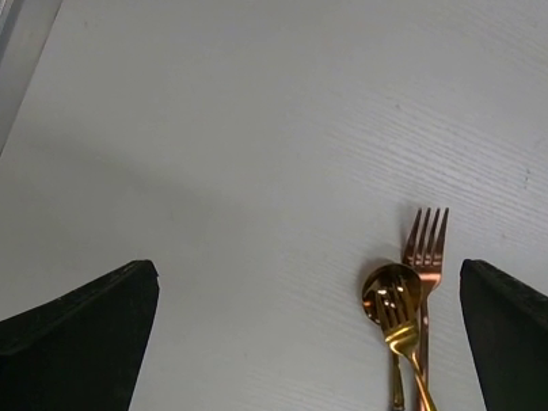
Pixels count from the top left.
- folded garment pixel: not found
